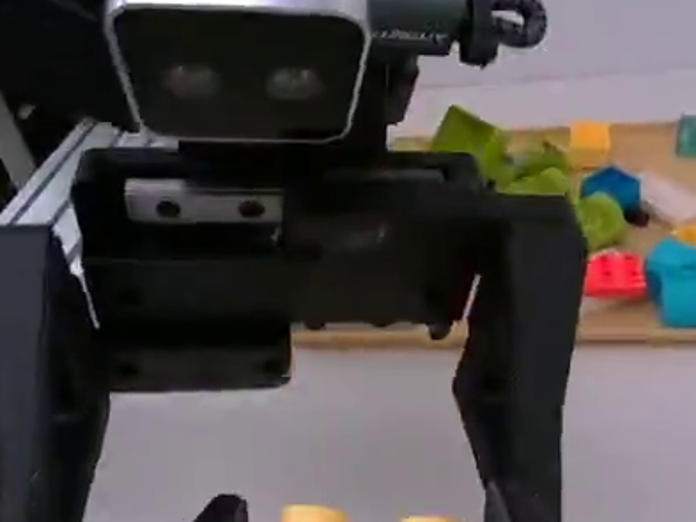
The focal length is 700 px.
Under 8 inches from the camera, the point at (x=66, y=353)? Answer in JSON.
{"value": true}
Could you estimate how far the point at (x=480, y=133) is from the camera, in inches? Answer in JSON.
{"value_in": 22.1}
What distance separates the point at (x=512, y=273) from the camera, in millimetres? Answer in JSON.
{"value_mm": 155}
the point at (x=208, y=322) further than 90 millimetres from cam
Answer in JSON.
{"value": true}
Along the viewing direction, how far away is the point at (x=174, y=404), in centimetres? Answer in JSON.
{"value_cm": 46.4}
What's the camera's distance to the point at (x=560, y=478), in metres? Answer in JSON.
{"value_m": 0.139}
